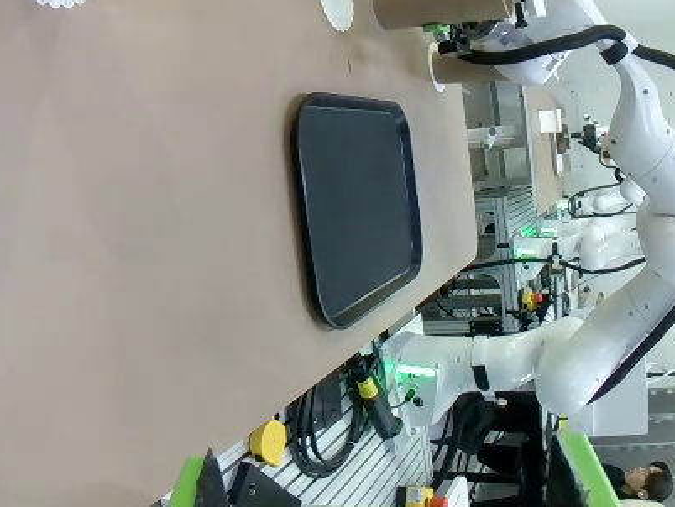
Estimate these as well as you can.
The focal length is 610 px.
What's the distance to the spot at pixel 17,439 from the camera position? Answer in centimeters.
Its depth is about 32.1 cm.

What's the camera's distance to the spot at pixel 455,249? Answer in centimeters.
Around 115.3 cm.

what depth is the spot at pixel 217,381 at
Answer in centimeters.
Maybe 49.8 cm.

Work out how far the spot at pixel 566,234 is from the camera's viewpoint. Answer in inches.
Roughly 123.2 in.

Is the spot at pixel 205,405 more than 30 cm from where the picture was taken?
yes

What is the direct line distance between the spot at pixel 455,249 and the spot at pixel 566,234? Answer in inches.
That's roughly 87.5 in.

